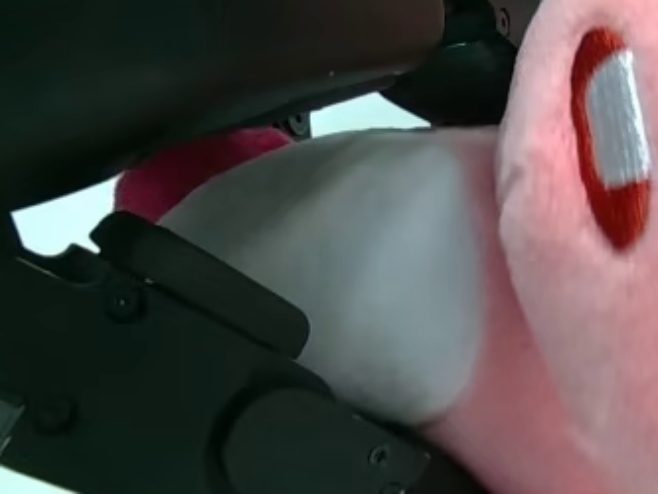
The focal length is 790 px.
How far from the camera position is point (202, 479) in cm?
8.9

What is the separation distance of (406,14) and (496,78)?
0.142 feet

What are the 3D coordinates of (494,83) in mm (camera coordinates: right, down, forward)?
(26, -26, 123)

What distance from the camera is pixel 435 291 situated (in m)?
0.09

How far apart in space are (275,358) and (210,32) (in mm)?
38

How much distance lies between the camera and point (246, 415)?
0.290 ft

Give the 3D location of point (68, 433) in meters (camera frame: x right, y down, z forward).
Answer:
(-0.026, 0.019, 0.083)

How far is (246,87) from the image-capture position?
2.88 inches

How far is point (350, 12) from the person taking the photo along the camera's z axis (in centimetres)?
7.8

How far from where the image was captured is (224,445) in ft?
0.29

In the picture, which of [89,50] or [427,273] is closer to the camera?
[89,50]

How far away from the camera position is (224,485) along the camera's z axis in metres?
0.09

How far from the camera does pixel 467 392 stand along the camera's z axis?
95 mm

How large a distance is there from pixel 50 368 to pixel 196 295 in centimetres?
1.6

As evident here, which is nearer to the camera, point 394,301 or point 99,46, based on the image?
point 99,46

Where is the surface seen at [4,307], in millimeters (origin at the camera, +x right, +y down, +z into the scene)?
(-30, 6, 79)

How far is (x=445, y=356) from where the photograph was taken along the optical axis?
3.70 inches

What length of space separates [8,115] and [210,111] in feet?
0.05

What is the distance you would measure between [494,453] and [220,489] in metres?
0.03
